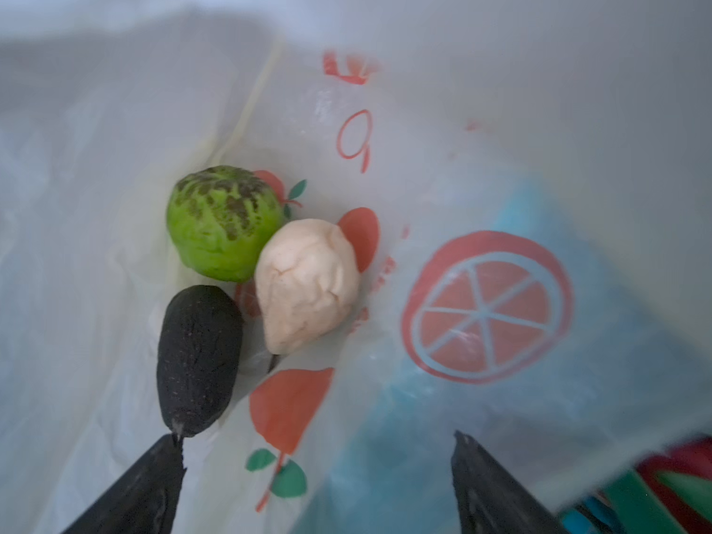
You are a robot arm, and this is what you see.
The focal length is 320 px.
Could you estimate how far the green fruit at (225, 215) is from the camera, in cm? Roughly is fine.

19

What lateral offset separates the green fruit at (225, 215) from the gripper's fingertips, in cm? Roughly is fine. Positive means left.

6

